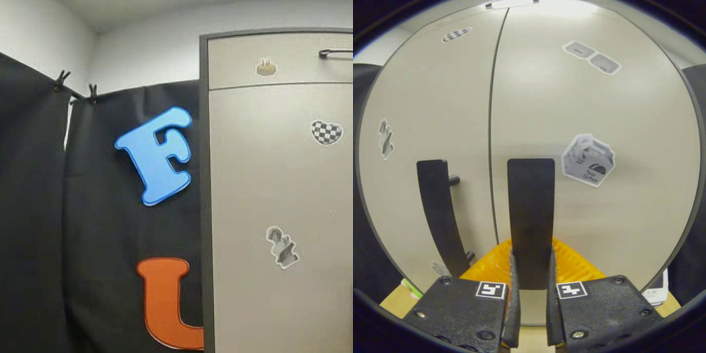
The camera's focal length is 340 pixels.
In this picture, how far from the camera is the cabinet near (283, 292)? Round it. About 40 cm from the camera.
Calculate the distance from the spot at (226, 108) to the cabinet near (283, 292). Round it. approx 33 cm
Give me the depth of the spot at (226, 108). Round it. Approximately 51 cm.
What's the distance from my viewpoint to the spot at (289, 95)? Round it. About 49 cm from the camera.
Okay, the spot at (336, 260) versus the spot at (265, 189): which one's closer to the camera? The nearer one is the spot at (336, 260).
